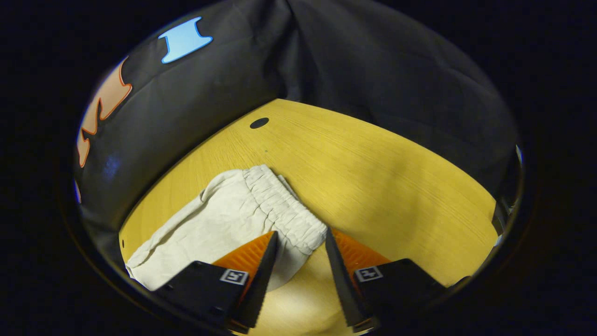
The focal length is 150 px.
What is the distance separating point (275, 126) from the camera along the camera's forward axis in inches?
13.70

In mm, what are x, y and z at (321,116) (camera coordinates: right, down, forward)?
(53, -148, 334)

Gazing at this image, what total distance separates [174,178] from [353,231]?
455 mm

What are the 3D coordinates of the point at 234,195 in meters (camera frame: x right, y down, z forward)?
(-0.090, 0.038, 0.195)

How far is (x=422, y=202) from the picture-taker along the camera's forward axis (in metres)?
0.136

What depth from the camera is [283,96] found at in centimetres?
55.4

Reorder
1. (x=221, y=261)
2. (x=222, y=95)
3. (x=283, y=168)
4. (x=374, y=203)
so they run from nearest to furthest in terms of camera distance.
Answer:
1. (x=221, y=261)
2. (x=374, y=203)
3. (x=283, y=168)
4. (x=222, y=95)

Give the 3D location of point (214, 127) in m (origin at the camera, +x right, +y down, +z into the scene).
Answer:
(-0.300, -0.178, 0.450)

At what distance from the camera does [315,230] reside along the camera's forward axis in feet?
0.458

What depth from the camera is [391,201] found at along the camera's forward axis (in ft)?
0.498

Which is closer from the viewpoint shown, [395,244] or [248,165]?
[395,244]

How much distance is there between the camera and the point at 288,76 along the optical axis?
497 mm

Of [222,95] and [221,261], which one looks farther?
[222,95]

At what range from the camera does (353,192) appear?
176 millimetres

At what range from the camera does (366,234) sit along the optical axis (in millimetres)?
134

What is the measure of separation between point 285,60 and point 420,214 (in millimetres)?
673

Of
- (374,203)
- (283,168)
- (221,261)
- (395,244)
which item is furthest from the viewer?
(283,168)

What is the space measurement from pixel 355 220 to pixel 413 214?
7.3 cm

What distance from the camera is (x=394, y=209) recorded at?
0.472 ft

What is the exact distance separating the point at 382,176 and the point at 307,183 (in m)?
0.104

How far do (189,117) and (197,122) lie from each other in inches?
1.57

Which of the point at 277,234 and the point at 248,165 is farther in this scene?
the point at 248,165

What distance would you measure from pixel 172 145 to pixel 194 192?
30.0 centimetres
